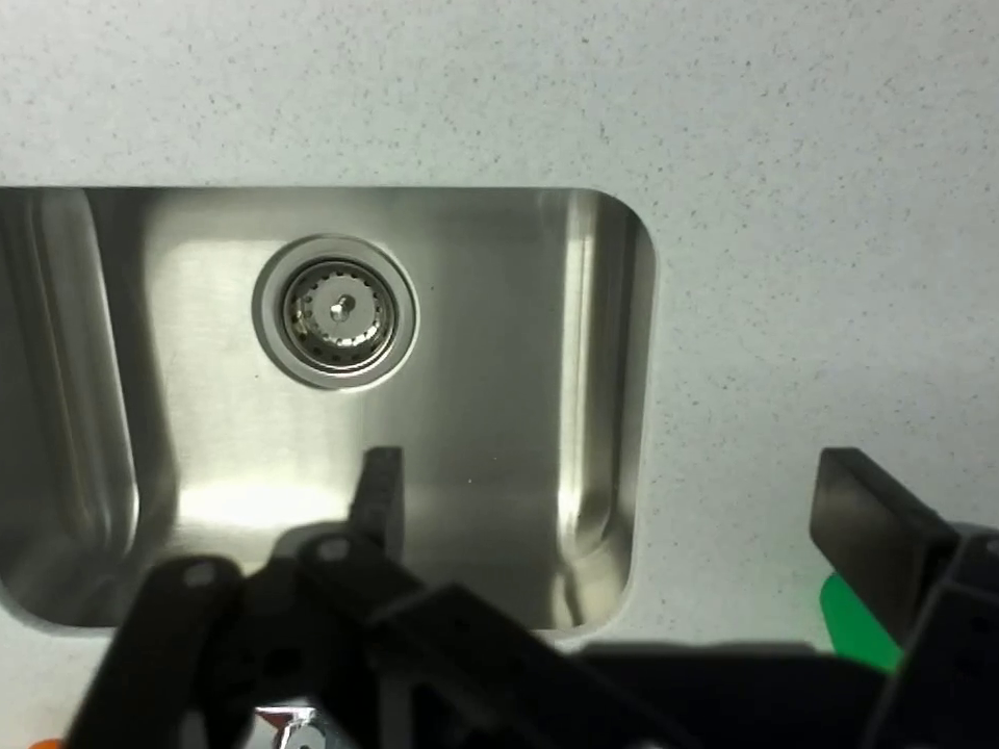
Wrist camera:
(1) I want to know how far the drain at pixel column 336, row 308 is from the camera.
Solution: About 57.3 centimeters.
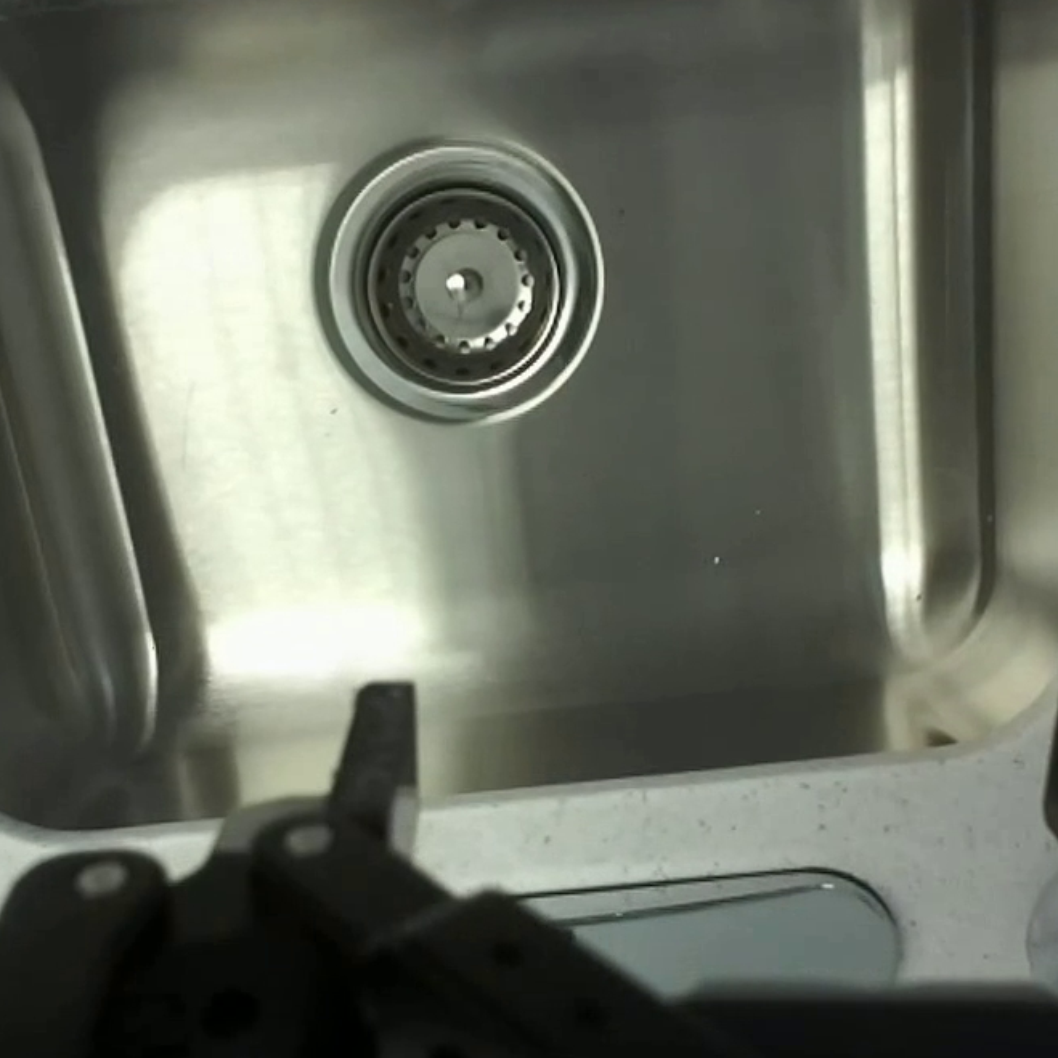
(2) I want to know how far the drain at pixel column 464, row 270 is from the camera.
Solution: About 51.0 centimeters.
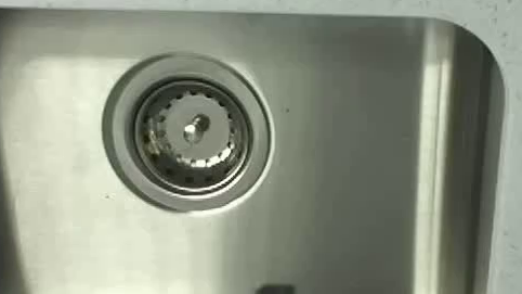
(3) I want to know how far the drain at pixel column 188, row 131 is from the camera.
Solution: About 58.2 centimeters.
